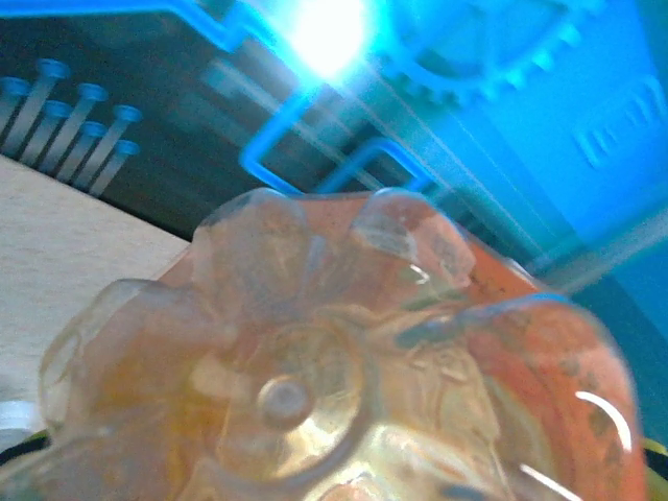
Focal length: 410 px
Query: what depth is pixel x=54, y=201 at
Result: 45.0 centimetres.
Query: Estimate depth: pixel x=157, y=53.
Result: 40.2 centimetres.
Query: Looking at this photo, would you say pixel x=480, y=61 is nearer to the camera than pixel x=544, y=188? Write 1 for yes and 0 for no.
Result: 1
Query: Depth reading at pixel x=534, y=154?
Result: 60.1 centimetres.
Query: Give me the range from the camera to pixel x=116, y=54.
Result: 39.5 centimetres.
Query: Find the distance between pixel x=54, y=201 and pixel x=480, y=61.
Result: 51.7 centimetres.
Query: how far away is pixel x=176, y=218 from the camera in this shot
Result: 54.9 centimetres.
